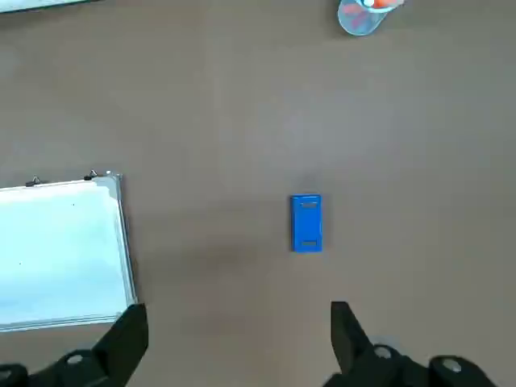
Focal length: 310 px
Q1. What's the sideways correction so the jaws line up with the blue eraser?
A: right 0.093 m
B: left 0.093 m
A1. A

